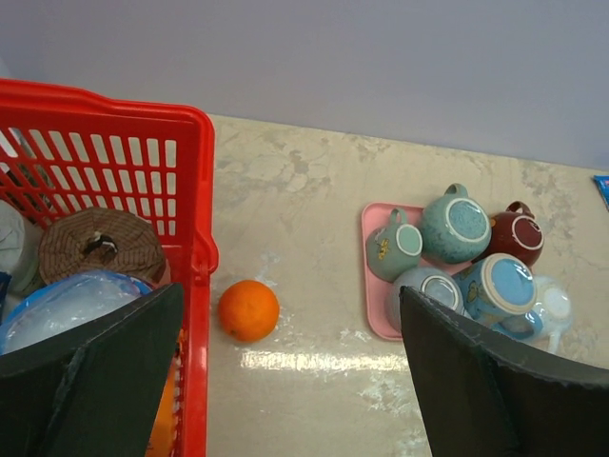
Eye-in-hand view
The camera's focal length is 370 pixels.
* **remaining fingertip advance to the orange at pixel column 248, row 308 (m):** 0.142
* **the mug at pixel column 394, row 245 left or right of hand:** right
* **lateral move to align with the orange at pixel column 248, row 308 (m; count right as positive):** -0.063
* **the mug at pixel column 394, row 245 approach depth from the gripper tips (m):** 0.257
